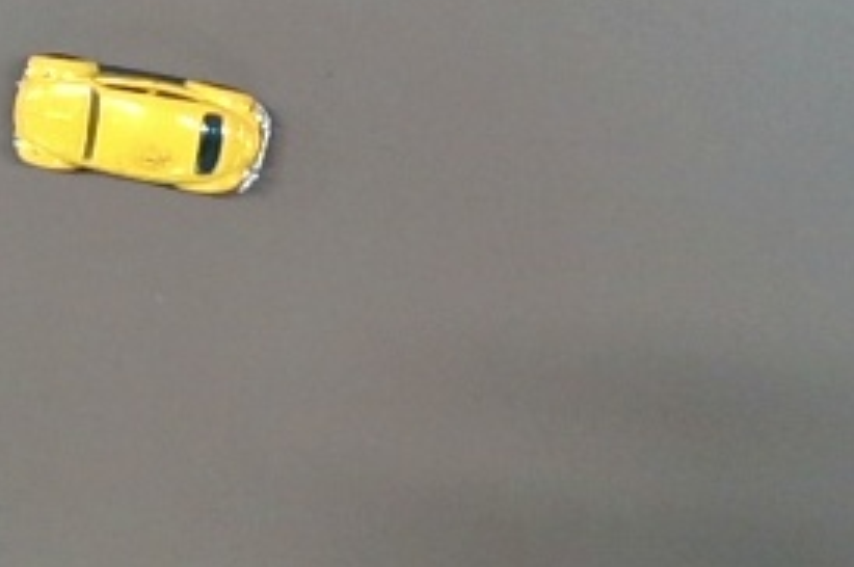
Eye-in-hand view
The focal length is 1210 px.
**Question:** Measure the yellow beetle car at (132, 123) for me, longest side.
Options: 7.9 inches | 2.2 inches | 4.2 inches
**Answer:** 4.2 inches

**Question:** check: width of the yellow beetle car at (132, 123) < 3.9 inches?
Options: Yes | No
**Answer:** Yes

